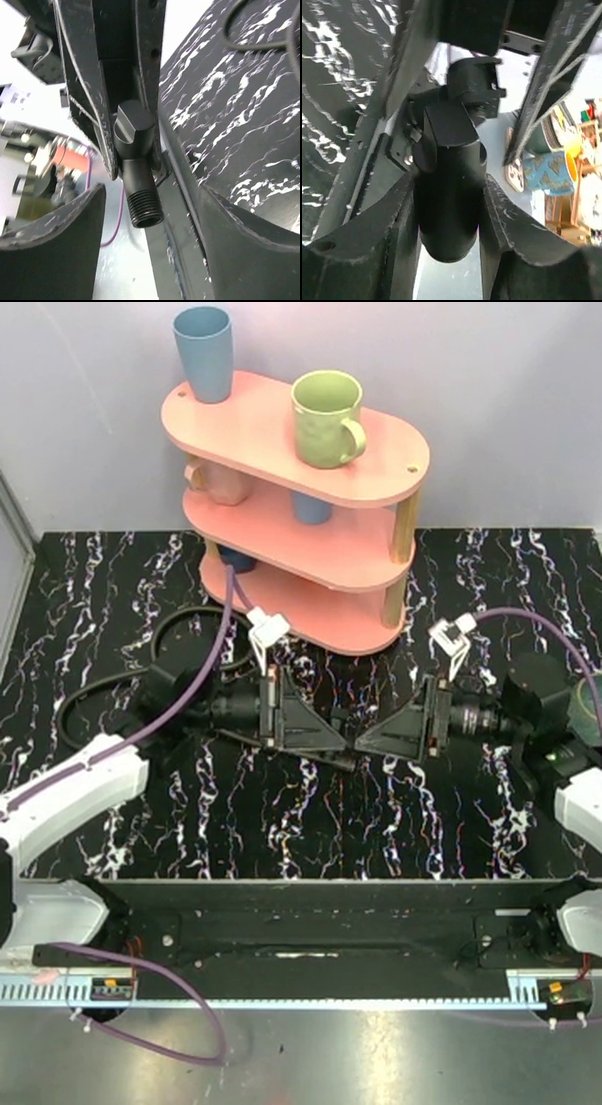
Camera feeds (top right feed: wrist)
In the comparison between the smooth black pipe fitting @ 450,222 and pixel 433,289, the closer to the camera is the smooth black pipe fitting @ 450,222.
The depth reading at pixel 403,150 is 502 mm.
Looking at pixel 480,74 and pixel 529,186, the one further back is pixel 529,186.
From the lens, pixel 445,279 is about 525 mm away.
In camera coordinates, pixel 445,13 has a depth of 196 mm.
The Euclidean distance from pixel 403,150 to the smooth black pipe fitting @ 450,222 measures 385 mm.
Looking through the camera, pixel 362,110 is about 463 mm away.
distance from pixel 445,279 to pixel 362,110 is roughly 270 mm
